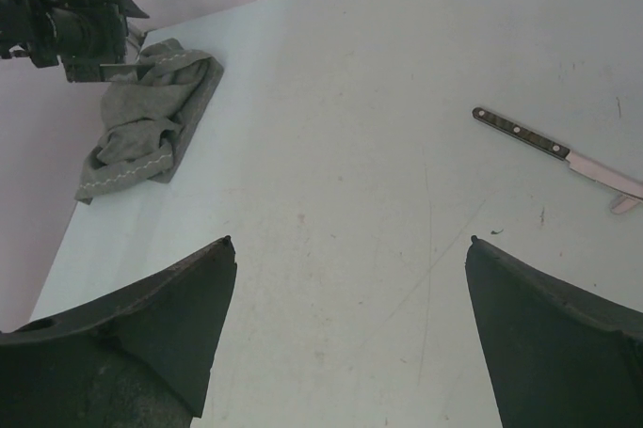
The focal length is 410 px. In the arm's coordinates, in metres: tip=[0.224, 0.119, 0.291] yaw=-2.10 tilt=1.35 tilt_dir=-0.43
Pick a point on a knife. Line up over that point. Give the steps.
Knife: pixel (584, 166)
Where the gripper would land: (477, 334)
Error right in the image ≈ 0.124 m
Error up in the image ≈ 0.151 m
Image right, in the arm's axes = (cos(yaw), sin(yaw)) = (cos(-2.10), sin(-2.10)) = (-0.505, -0.863)
Image up, in the arm's axes = (-sin(yaw), cos(yaw)) = (0.863, -0.505)
Move = error right * image right + error up * image up = 0.124 * (-0.505, -0.863) + 0.151 * (0.863, -0.505) = (0.068, -0.183) m
Goal = tip + move = (0.224, 0.119) + (0.068, -0.183) = (0.292, -0.064) m
Distance to move = sqrt(0.068^2 + (-0.183)^2) = 0.195 m
Lined up already (within 0.02 m)? 0.195 >= 0.02, so no
